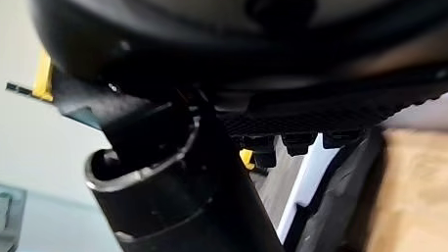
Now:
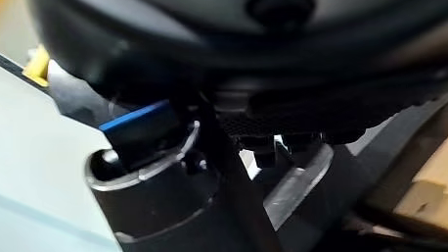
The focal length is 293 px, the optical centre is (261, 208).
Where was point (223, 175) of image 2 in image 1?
on the gripper
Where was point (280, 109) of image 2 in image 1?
on the gripper
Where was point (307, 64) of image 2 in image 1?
on the gripper
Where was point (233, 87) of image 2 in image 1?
on the gripper
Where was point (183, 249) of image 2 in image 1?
on the gripper
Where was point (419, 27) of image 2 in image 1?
on the gripper
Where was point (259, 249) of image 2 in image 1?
on the gripper
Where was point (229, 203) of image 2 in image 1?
on the gripper
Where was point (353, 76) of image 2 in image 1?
on the gripper
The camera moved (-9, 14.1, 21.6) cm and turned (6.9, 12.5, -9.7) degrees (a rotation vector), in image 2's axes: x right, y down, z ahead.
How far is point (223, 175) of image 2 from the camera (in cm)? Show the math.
Same point in image 1: it moves with the camera, so can't triangulate
Depth by eye ≈ 6.6 cm
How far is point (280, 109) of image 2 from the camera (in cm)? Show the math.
Same point in image 1: it moves with the camera, so can't triangulate
Depth by eye ≈ 6.5 cm
